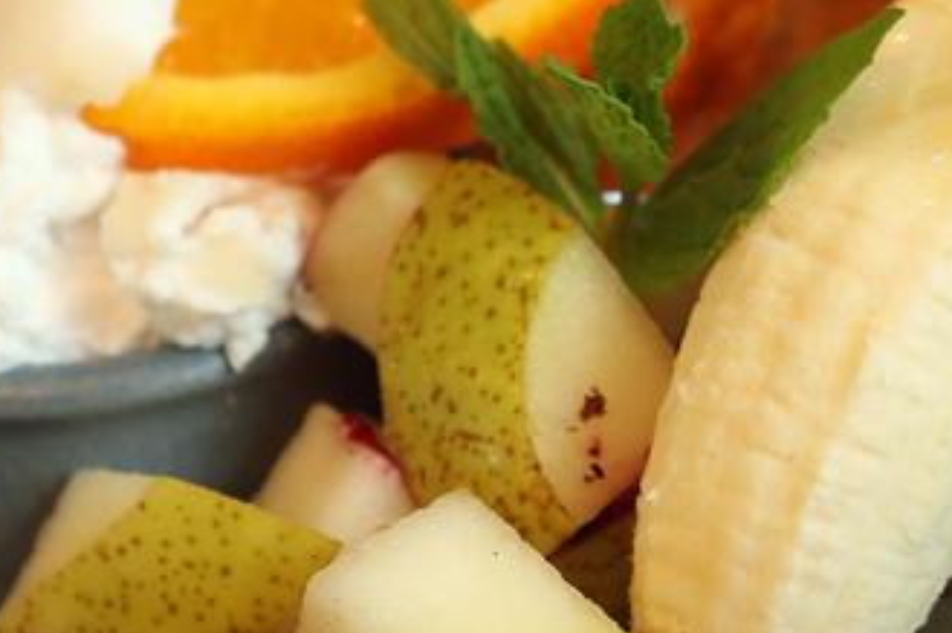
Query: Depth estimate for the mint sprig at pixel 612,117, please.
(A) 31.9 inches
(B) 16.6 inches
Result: B
